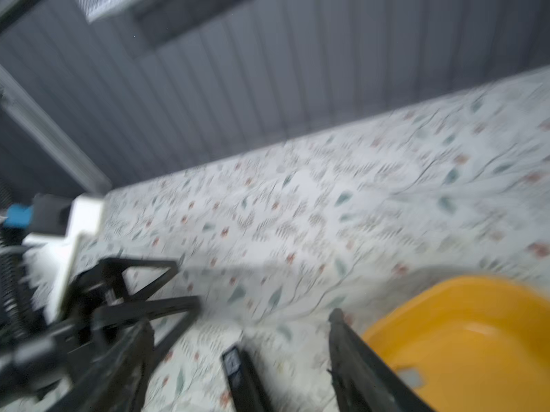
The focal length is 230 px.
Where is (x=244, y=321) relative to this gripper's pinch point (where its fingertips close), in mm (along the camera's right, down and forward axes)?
(-29, 99, 221)

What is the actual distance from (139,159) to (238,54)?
435 mm

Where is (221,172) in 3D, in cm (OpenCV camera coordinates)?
(-14.1, -7.9, 57.2)

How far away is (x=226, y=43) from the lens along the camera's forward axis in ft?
1.52

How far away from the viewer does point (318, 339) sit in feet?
0.92

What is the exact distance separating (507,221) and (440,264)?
93mm

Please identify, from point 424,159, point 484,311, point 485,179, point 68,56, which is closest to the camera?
point 484,311

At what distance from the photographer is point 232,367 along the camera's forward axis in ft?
0.81

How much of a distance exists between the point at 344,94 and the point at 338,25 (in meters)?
0.13

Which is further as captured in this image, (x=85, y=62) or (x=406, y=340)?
(x=85, y=62)

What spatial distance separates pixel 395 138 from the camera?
0.46 meters

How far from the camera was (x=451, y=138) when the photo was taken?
0.42 m

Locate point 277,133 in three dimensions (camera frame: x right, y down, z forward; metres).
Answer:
(0.002, -0.178, 0.608)

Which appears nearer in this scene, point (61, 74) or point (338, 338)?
point (338, 338)

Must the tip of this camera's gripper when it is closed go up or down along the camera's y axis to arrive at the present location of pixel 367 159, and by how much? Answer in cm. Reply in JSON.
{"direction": "up", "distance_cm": 12.8}

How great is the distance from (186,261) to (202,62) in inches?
15.83

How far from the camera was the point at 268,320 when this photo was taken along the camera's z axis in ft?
1.01

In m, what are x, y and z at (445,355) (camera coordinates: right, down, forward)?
(0.155, 0.130, 0.245)

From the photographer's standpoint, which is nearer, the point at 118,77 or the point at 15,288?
the point at 15,288

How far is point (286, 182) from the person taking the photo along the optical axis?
0.47 metres

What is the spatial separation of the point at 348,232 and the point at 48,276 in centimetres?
35.0

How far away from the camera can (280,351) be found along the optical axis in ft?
0.93

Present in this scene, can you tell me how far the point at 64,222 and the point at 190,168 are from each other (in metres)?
0.50

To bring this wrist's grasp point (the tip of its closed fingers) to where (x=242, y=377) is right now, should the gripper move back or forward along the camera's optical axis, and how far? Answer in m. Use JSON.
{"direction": "forward", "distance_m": 0.140}

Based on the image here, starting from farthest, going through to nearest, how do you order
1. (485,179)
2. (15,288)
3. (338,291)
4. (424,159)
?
(424,159) > (485,179) > (338,291) > (15,288)

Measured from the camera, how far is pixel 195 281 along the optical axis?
380mm

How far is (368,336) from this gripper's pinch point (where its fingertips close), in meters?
0.16
